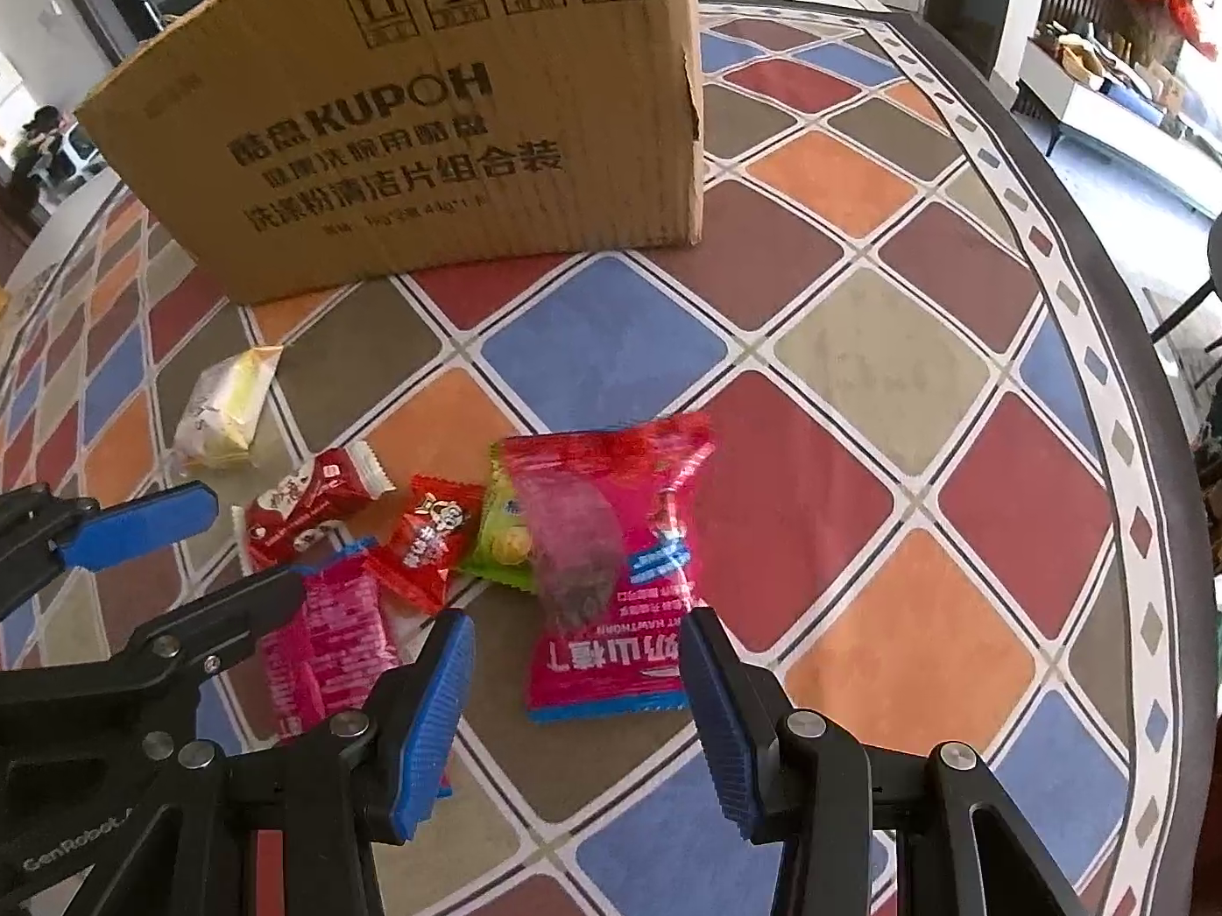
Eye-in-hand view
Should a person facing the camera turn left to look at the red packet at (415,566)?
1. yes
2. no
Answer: 2
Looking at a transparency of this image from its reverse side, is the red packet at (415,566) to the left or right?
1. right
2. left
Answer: 1
